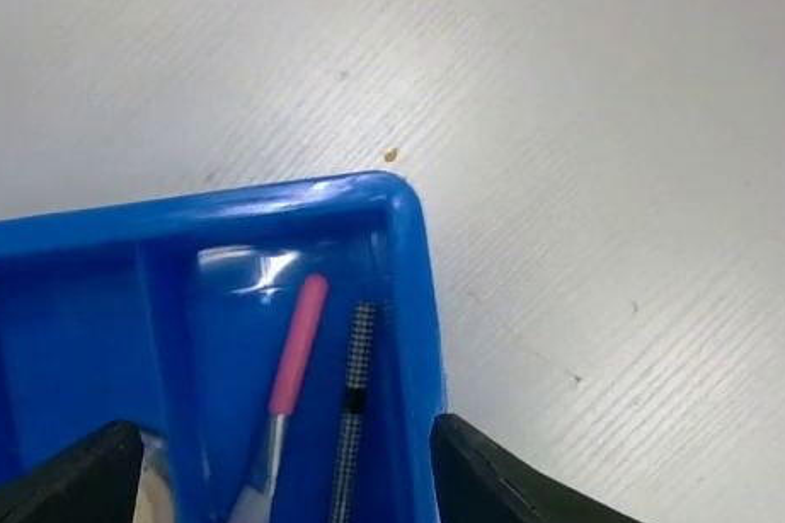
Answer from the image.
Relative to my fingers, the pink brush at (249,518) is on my left.
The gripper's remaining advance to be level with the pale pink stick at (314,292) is 4 inches.
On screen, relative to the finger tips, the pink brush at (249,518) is lower.
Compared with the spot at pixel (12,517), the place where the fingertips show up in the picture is higher.
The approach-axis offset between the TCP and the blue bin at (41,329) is 4 inches.
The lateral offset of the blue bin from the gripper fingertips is 4 inches to the left.
